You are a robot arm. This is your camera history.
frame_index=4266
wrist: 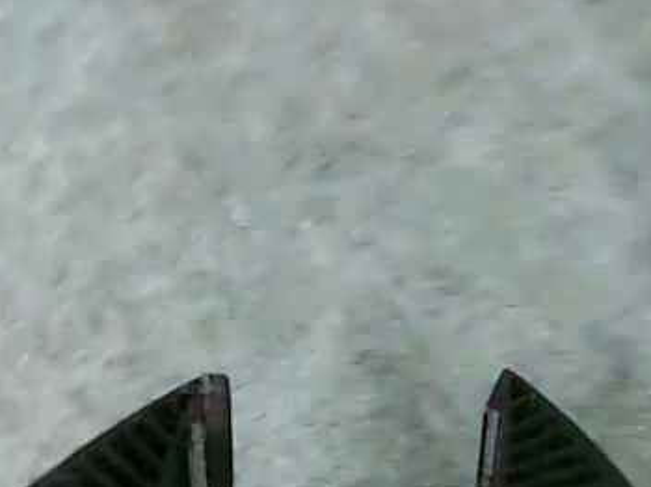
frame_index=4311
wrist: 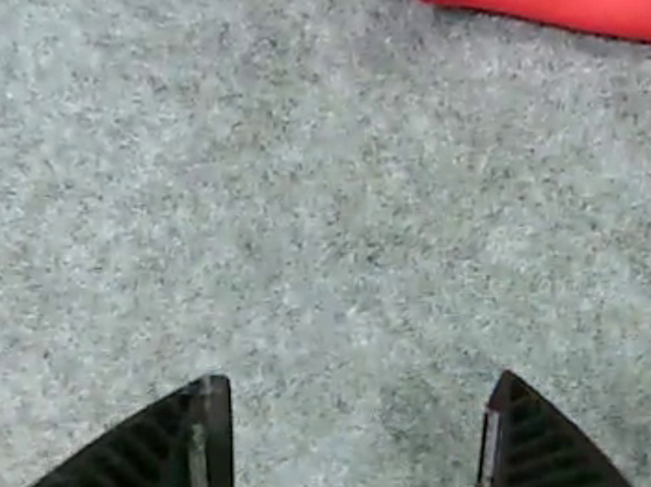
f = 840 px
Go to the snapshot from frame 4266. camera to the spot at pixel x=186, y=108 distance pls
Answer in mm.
The camera depth at the spot at pixel x=186, y=108 is 170 millimeters.
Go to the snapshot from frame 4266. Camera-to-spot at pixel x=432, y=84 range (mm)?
The camera depth at the spot at pixel x=432, y=84 is 170 millimeters.
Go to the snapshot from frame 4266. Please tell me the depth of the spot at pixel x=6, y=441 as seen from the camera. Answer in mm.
The z-distance from the camera to the spot at pixel x=6, y=441 is 173 millimeters.
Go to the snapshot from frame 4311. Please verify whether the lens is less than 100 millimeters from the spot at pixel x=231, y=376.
no
